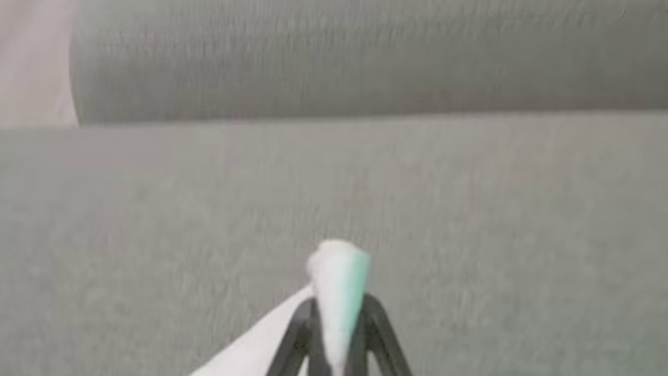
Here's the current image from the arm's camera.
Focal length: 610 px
Operator: From the camera, how far is the point at (569, 273)? No need to be exact.
Robot: 7 in
Operator: Given 3 in, is the point at (91, 325) nearer the camera than that?
Robot: No
Operator: How much farther off is the point at (162, 9) than the point at (82, 150)? No need to be exact.
Robot: 5 in
